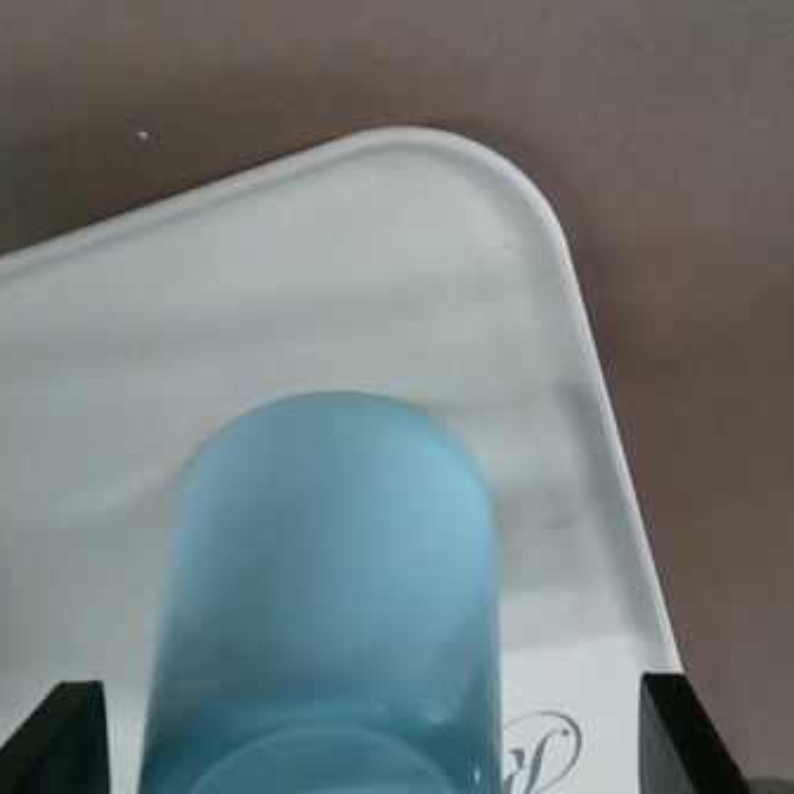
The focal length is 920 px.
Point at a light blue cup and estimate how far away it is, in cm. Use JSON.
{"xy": [322, 636], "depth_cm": 13.6}
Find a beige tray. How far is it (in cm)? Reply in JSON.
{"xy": [27, 388], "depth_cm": 19.5}
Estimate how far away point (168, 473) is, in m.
0.20
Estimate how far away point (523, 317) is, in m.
0.20
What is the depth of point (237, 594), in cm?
14.8
